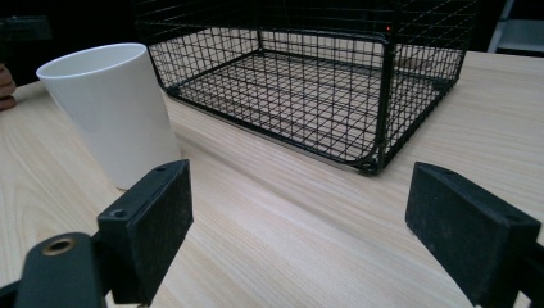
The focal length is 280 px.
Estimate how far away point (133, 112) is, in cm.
19.8
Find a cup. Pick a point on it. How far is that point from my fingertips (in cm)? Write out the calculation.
Where the fingertips would meet: pixel (293, 170), depth ≈ 11.2 cm
Cup: pixel (111, 108), depth ≈ 18.8 cm
Forward = object depth - fingertip depth = 18.8 - 11.2 = 7.6 cm
Right of the fingertips ≈ -11.8 cm
Down from the fingertips ≈ -3.7 cm
Straight-line distance = sqrt(forward^2 + right^2 + down^2) = sqrt(7.6^2 + (-11.8)^2 + (-3.7)^2) = 14.5 cm
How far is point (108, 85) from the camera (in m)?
0.180
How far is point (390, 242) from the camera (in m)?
0.175
